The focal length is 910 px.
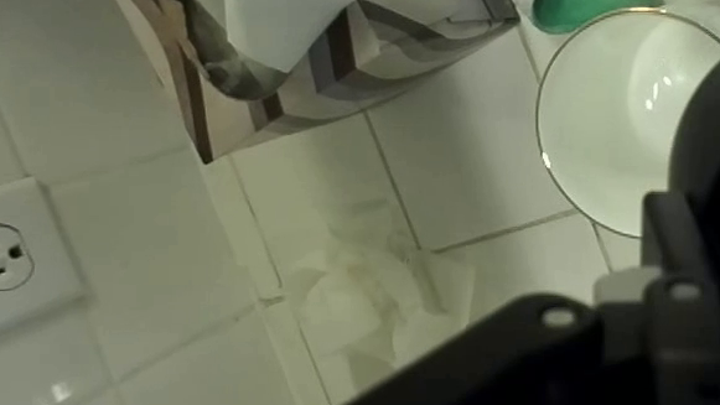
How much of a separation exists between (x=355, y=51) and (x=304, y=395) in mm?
322

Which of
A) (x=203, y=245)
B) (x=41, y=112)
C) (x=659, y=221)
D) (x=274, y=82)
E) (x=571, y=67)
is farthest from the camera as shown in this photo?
(x=203, y=245)

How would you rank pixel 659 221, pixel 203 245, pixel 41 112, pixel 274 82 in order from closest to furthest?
pixel 659 221 → pixel 274 82 → pixel 41 112 → pixel 203 245

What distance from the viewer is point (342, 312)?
56.2cm

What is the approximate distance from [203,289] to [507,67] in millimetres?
252

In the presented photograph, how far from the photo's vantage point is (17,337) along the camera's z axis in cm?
52.6

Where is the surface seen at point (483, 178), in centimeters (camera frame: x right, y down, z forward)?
(7.0, -1.3, 51.2)

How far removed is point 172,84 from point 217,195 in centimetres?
20.6

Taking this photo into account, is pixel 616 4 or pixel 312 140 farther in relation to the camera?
pixel 312 140

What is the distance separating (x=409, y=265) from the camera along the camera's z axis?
545mm

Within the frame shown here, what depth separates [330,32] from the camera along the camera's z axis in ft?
1.229

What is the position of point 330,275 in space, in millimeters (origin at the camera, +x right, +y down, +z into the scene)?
(-16, 44, 566)

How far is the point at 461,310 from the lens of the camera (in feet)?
1.752

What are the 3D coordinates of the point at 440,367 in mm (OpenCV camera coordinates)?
(10, 20, 112)

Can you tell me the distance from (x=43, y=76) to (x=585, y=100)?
339 millimetres

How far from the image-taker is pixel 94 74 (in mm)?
597

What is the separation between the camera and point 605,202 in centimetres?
37.8

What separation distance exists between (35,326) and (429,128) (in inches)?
9.27

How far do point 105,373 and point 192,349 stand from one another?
0.186ft

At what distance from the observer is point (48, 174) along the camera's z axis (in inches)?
22.04

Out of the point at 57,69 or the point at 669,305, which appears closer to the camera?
the point at 669,305

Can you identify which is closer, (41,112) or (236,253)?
(41,112)

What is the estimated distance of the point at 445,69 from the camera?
0.506 meters
